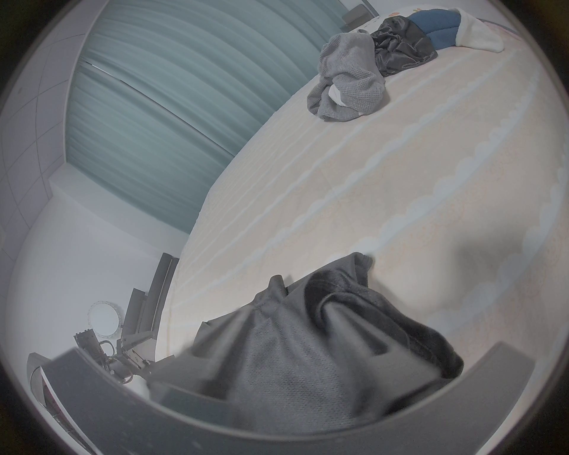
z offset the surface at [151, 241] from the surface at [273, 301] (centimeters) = 167
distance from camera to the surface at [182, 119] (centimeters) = 106
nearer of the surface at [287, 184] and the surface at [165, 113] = surface at [287, 184]
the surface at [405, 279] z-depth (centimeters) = 8
